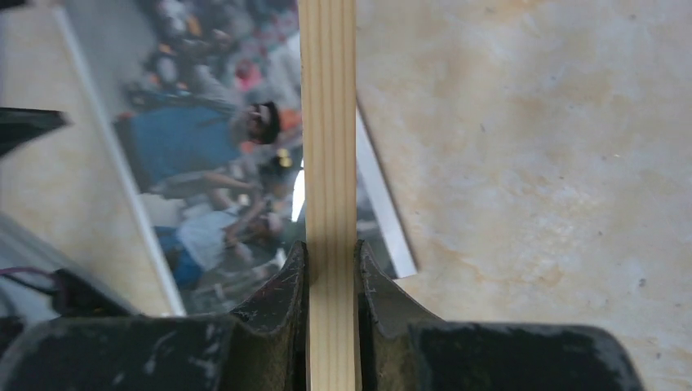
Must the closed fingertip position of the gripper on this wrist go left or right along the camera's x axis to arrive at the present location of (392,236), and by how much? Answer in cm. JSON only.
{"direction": "right", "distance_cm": 4.4}

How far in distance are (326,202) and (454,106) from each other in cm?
18.8

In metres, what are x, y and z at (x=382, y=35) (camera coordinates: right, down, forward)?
(0.029, -0.130, 0.282)

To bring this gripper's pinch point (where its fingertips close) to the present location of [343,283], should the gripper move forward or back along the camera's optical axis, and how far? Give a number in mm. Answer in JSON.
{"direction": "back", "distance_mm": 53}

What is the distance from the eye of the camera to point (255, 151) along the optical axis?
33.9 centimetres

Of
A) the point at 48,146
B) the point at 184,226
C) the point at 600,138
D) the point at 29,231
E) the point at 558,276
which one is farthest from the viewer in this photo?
the point at 29,231

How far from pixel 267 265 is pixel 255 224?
0.142ft

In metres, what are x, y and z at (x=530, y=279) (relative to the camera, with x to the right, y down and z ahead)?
(0.144, 0.064, 0.275)

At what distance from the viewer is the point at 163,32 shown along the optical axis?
35.2cm

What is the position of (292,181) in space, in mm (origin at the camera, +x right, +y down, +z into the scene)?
(-50, -16, 331)

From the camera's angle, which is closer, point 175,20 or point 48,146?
point 175,20

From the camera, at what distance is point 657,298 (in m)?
0.25

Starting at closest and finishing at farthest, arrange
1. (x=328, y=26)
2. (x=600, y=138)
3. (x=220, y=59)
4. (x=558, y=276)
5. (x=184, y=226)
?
(x=328, y=26), (x=600, y=138), (x=558, y=276), (x=220, y=59), (x=184, y=226)

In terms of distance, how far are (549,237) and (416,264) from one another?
0.10m

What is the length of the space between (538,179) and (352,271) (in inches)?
8.39

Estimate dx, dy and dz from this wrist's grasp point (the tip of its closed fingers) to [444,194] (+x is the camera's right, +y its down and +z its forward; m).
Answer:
(0.084, -0.023, 0.138)

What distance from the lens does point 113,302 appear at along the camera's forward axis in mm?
462

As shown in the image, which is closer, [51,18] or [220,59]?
[220,59]

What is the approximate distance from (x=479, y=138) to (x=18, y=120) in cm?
29.7

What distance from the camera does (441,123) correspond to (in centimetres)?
27.8

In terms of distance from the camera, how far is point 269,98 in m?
0.32

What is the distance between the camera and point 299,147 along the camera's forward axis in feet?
1.06

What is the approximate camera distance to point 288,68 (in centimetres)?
31.2

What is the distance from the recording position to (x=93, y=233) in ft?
1.48

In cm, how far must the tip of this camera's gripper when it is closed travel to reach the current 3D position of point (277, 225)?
20.7

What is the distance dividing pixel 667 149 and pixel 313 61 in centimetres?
25.1

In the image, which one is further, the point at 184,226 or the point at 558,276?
the point at 184,226
